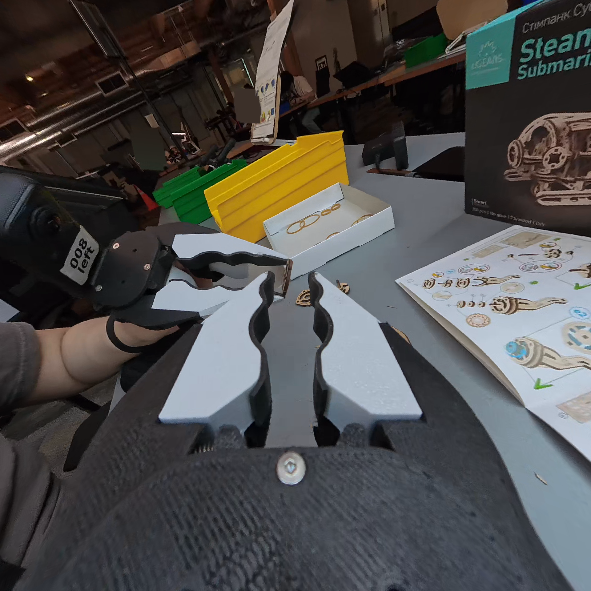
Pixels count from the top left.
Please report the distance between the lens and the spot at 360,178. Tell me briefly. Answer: The depth at the spot at 360,178 is 54.6 centimetres.
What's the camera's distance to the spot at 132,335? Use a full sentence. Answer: Measured from the camera, the spot at 132,335 is 28.4 centimetres away.
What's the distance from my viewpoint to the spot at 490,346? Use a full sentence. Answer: Looking through the camera, the spot at 490,346 is about 17.3 centimetres away.
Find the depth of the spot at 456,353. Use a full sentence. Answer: Relative to the camera, the spot at 456,353 sits at a depth of 19.6 centimetres.
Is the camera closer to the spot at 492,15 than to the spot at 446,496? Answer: no
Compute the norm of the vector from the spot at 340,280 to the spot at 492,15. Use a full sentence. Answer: From the spot at 340,280 to the spot at 492,15 it is 211.2 centimetres.
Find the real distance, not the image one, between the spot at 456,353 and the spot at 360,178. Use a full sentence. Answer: The spot at 456,353 and the spot at 360,178 are 46.5 centimetres apart.
